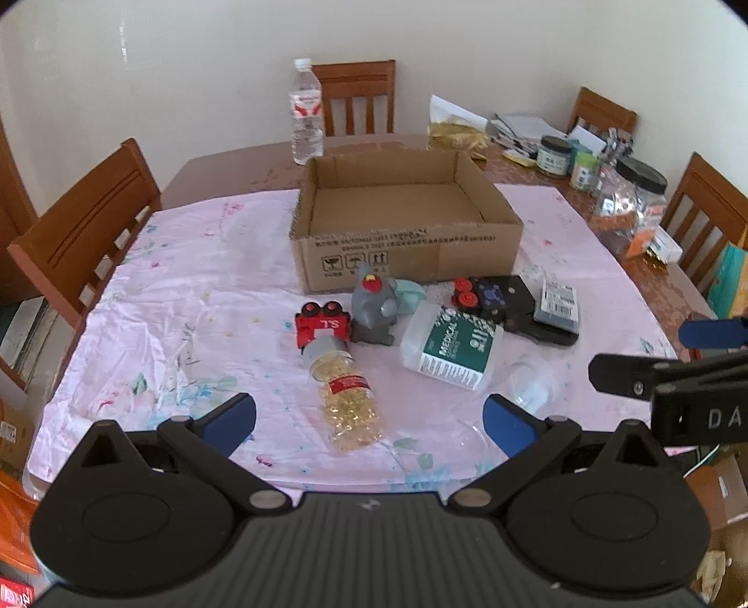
Of the cardboard box at 421,216 and the red toy car at 328,317, which lies nearer to the camera?
the red toy car
how wide the grey figurine at 375,302 is (mm)? No need to be exact.
41 mm
